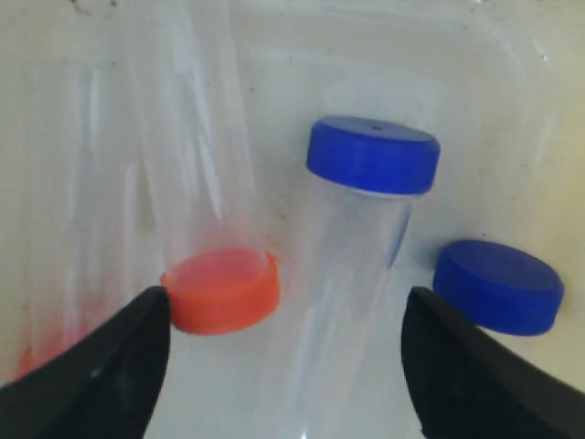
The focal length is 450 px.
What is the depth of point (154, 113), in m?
0.135
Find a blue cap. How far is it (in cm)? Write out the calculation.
Position in the image: (366, 155)
Endpoints: (310, 145), (436, 166)
Size in the image = √((436 − 310)² + (166 − 145)²) = 128 px
Real size ≈ 3.6 cm
Depth = focal length × real size ÷ size in the image = 450 × 3.6 ÷ 128 = 12.7 cm
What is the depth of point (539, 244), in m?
0.147
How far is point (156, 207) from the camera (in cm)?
14.4
